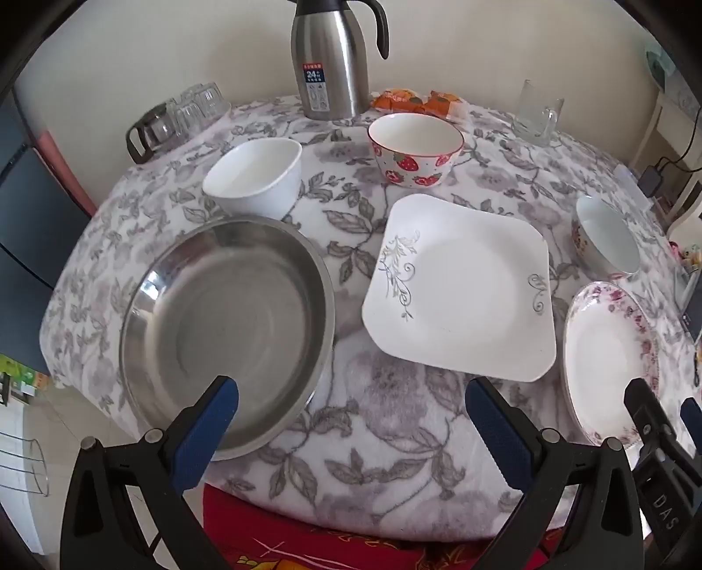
Prompt: What's the z-distance of the spot at pixel (345, 203) from the camera?
Response: 29.6 cm or so.

Prompt: So how much further back is the spot at pixel (157, 330) than the spot at pixel (496, 338), then?
Response: Just about 3.7 cm.

Prompt: Give me the depth of the spot at pixel (315, 122).
Response: The spot at pixel (315, 122) sits about 40.1 cm away.

